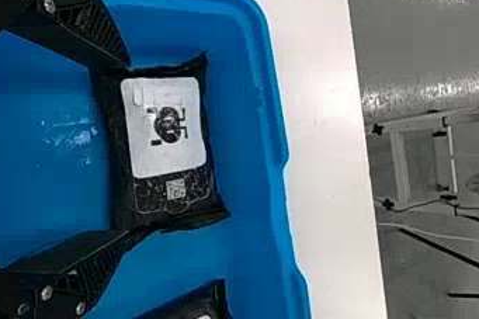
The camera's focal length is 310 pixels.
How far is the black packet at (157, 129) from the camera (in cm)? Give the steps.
Real size ≈ 11.5 cm
Endpoints: (149, 70), (171, 231)
Size in pixels = √((171 − 149)² + (231 − 70)²) = 162 px
Distance = focal length × real size / size in pixels = 310 × 11.5 / 162 = 22.0 cm
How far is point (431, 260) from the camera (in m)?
1.835
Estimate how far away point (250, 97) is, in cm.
21.5
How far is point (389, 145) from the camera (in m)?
1.653
